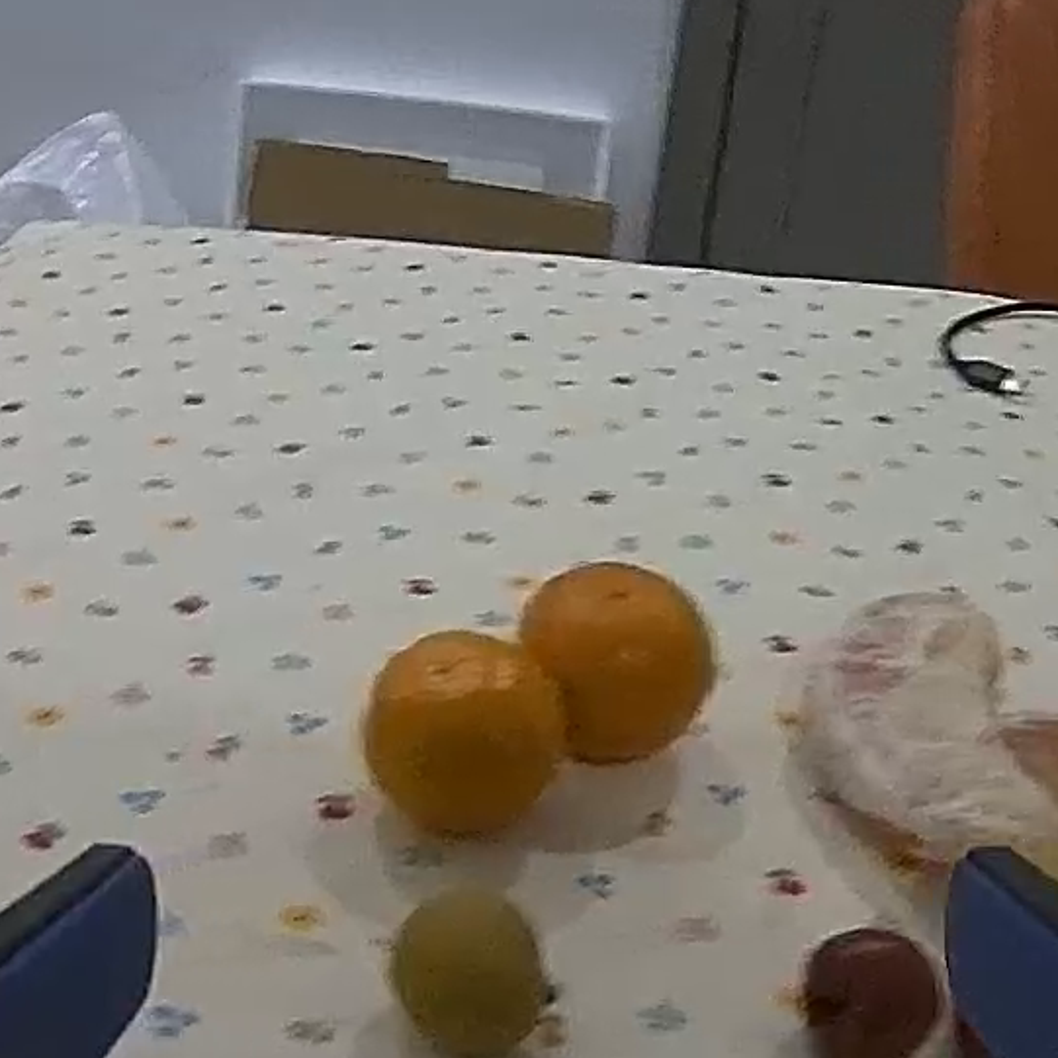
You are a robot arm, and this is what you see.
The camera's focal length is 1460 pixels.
deeper object, the table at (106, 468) vs the green fruit = table
direct distance the table–the green fruit at (466, 970) (m) = 0.22
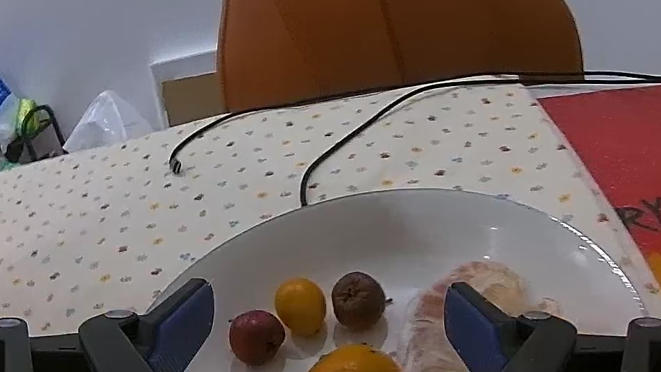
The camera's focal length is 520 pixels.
deeper object, the orange chair vs the brown fruit at (358, 298) = orange chair
direct distance the brown fruit at (358, 298)–the dark red fruit at (254, 335) (m) = 0.05
